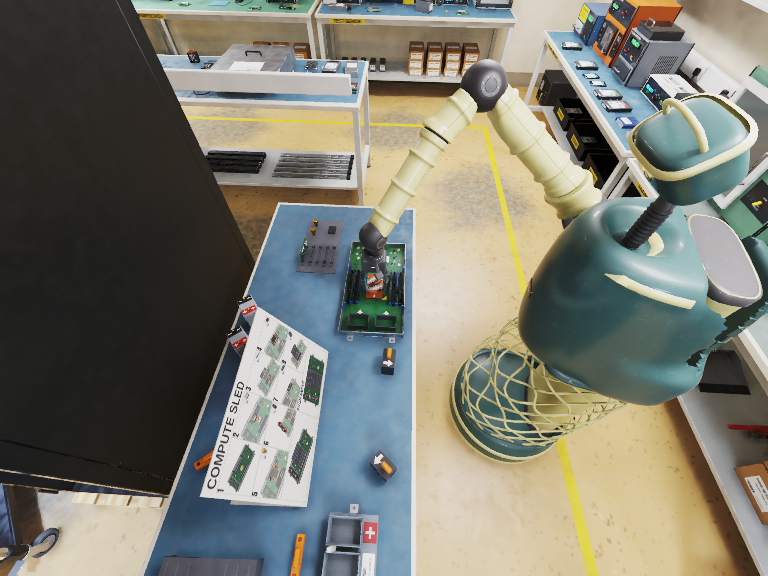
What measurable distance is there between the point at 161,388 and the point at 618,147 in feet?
7.957

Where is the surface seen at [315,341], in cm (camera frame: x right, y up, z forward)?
(-22.8, -17.8, 109.6)

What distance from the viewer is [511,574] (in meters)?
1.405

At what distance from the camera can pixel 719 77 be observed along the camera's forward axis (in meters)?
1.974

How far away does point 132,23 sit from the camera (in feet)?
2.904

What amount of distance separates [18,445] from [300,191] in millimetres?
2533

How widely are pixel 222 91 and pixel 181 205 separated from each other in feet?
4.350

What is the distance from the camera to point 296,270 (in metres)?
1.267

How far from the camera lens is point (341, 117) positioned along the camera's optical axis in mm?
3678

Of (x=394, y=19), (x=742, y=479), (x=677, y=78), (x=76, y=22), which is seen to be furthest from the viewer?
(x=394, y=19)

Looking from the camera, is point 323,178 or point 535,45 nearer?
point 323,178

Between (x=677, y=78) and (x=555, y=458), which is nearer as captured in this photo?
(x=555, y=458)

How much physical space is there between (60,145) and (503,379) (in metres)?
1.805

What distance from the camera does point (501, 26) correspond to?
123.25 inches

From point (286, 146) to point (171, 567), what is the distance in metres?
3.352

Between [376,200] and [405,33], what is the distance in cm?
238.6

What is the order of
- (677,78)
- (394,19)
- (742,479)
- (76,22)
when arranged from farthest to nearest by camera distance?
(394,19) → (677,78) → (742,479) → (76,22)

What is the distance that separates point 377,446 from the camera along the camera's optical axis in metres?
0.908

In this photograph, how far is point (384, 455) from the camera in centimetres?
84.1

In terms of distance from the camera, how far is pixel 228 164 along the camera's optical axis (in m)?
2.677

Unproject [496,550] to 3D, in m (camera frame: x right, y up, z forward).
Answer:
(0.496, -1.156, 1.452)

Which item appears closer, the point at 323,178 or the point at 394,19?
the point at 323,178

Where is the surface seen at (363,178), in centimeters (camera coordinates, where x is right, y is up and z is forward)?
(-16.5, 88.0, 264.9)
